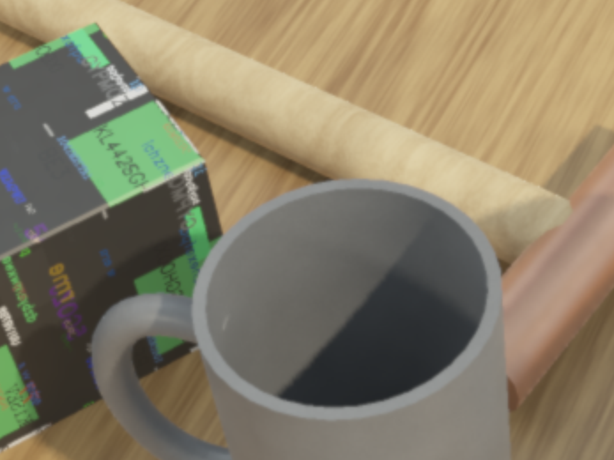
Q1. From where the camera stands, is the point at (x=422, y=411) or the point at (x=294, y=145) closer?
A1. the point at (x=422, y=411)

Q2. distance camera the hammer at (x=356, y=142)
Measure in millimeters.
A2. ~490 millimeters

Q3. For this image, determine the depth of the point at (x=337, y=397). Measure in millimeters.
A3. ~421 millimeters

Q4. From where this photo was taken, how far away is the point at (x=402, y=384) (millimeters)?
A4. ~418 millimeters

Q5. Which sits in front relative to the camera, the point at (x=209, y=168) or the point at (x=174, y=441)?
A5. the point at (x=174, y=441)

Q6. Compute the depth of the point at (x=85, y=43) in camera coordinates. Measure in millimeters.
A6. ~462 millimeters

